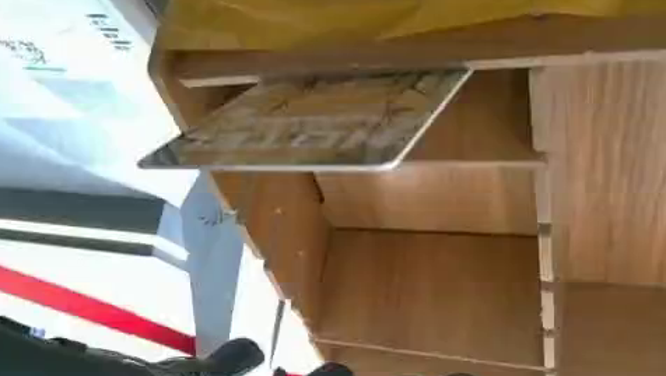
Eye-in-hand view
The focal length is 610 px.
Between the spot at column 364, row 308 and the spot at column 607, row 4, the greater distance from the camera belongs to the spot at column 364, row 308.
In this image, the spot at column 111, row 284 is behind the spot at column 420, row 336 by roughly 311 centimeters.
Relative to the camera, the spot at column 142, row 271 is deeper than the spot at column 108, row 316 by 224 centimeters.
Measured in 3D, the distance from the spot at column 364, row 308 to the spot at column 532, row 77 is 14 centimeters.
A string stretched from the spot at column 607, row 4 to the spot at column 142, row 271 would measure 341 centimeters.
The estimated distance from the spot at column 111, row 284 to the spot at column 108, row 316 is 244 centimeters.
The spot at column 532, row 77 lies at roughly 13 centimeters from the camera.
